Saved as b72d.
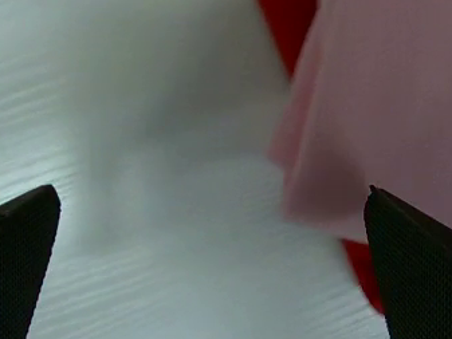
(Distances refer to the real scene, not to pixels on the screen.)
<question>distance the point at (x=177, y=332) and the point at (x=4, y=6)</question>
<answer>Roughly 14.0 cm.</answer>
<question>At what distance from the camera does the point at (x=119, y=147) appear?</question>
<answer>Roughly 19.8 cm.</answer>
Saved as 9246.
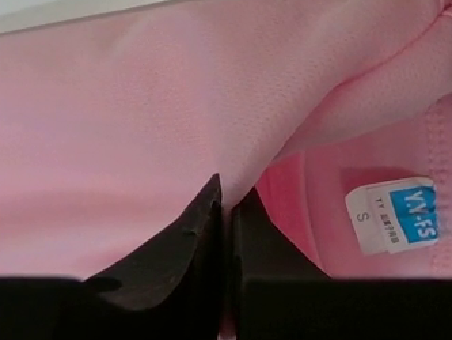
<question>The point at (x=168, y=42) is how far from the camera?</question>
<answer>Roughly 18.5 cm.</answer>
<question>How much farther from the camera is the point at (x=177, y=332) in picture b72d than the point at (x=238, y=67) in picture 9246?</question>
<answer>4.6 cm.</answer>
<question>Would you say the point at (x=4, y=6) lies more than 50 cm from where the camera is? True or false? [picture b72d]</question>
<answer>False.</answer>
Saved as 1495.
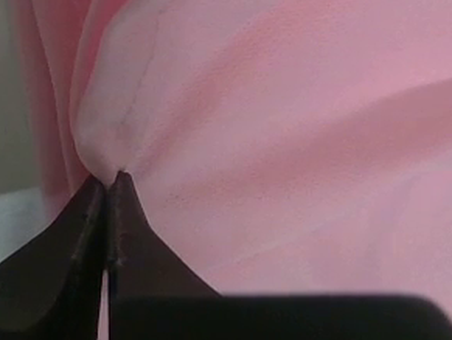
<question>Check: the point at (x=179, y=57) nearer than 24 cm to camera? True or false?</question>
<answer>True.</answer>
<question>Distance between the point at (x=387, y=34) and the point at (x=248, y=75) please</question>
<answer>Roughly 5.0 cm.</answer>
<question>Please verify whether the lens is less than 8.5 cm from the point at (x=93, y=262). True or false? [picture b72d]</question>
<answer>False.</answer>
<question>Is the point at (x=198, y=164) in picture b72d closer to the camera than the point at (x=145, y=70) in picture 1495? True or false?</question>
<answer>False.</answer>
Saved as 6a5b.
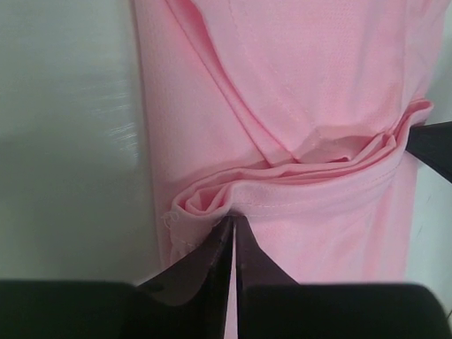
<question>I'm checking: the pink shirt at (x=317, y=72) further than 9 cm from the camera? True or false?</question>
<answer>True.</answer>
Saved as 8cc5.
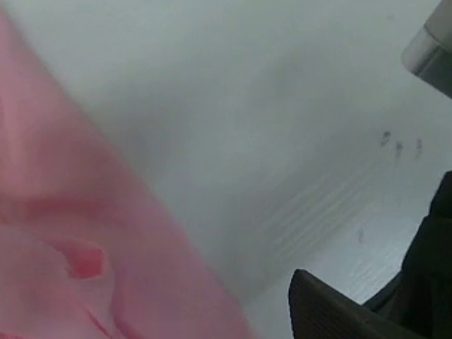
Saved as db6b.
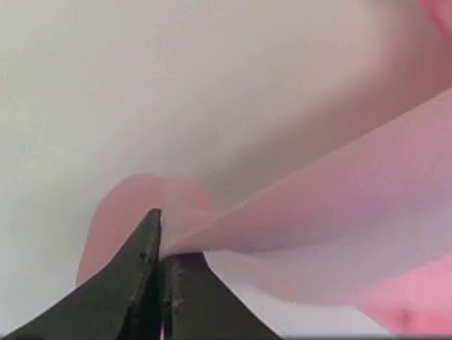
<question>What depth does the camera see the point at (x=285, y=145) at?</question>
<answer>Roughly 36.5 cm.</answer>
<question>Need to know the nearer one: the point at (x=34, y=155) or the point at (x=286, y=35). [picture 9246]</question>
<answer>The point at (x=286, y=35).</answer>
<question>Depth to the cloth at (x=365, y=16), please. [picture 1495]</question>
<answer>Roughly 18.2 cm.</answer>
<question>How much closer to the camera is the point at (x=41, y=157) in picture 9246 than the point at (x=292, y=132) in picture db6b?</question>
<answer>14.0 cm.</answer>
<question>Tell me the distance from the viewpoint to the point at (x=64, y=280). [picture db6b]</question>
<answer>Roughly 31.5 cm.</answer>
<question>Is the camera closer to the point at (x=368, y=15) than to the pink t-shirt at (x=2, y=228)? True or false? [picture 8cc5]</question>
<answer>False.</answer>
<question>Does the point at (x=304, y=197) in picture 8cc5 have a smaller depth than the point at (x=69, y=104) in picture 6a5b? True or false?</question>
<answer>False.</answer>
